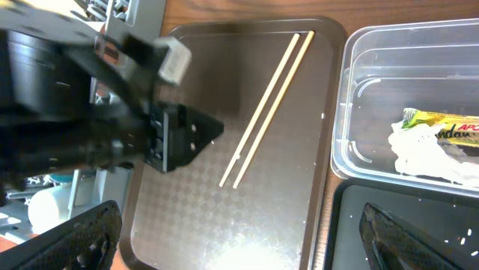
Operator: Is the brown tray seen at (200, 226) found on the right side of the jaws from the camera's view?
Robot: No
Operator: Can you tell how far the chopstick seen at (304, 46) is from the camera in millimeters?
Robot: The camera is 332 mm from the chopstick seen at (304, 46).
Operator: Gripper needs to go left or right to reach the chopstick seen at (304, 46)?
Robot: The chopstick seen at (304, 46)? right.
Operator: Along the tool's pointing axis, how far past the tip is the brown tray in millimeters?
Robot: About 192 mm.
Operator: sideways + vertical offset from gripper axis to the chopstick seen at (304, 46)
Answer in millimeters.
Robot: To center the chopstick seen at (304, 46) on the tool axis, the gripper moves 91 mm to the right and 43 mm up.
